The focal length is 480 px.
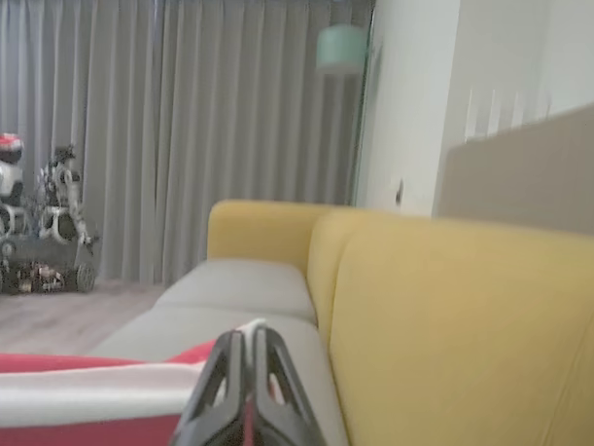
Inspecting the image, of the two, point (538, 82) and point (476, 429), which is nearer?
point (476, 429)

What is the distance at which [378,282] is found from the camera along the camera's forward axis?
2.732ft

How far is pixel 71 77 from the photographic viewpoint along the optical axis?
354.2cm

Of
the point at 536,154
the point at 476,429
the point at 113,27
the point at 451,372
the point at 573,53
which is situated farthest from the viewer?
the point at 113,27

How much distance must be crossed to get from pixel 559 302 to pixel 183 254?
134.98 inches

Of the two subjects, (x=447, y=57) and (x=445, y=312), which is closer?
(x=445, y=312)

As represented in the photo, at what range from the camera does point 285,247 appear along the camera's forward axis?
106.21 inches

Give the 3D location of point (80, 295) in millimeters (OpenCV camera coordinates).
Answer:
(-1402, 456, 2957)

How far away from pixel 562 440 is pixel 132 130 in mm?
3640

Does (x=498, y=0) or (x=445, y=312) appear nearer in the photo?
(x=445, y=312)

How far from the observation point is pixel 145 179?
11.782ft

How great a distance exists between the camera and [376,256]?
93.6 cm

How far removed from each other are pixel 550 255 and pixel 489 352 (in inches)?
4.75

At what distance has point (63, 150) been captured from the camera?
128.85 inches

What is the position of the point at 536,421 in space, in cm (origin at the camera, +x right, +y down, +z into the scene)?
(16.3, 13.4, 32.5)

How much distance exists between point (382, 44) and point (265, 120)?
3.173 feet

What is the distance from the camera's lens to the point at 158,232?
11.836ft

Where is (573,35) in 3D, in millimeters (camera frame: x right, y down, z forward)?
(751, -503, 1485)

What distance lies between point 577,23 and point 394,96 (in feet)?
3.617

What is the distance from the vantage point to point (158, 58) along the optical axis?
357.3cm

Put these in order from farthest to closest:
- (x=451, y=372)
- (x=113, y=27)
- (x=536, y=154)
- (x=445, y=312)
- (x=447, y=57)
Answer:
(x=113, y=27) > (x=447, y=57) > (x=536, y=154) > (x=445, y=312) > (x=451, y=372)

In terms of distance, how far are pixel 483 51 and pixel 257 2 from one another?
236.2cm

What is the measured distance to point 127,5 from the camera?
3557 millimetres
